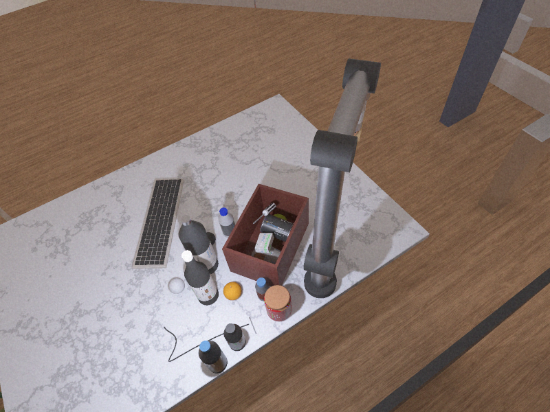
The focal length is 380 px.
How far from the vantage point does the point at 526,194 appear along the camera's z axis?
226.4cm

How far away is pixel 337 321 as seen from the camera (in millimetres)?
1905

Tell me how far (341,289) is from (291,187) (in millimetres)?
498

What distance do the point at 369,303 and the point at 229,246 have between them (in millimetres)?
960

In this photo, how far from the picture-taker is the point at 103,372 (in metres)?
1.24

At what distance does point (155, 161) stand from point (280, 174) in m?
0.59

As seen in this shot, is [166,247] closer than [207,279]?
No

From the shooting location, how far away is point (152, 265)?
1.45 meters

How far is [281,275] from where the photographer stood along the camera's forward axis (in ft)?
4.33

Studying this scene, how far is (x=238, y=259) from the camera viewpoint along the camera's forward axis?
1.30 m

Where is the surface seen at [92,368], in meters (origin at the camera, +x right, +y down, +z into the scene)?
(-0.596, 0.531, 1.252)

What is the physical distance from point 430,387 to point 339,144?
1.37 m

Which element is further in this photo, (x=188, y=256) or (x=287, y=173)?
(x=287, y=173)

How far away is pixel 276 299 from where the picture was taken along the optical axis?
48.28 inches

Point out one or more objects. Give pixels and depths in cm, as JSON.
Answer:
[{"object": "bottle", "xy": [234, 336], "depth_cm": 116.4}, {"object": "ball", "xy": [177, 285], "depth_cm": 134.6}, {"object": "keyboard", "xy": [159, 224], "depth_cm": 154.9}, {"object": "can", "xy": [276, 226], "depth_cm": 136.9}]

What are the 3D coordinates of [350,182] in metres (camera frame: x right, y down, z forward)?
(0.319, -0.098, 1.626)

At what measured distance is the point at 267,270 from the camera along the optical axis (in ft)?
4.19
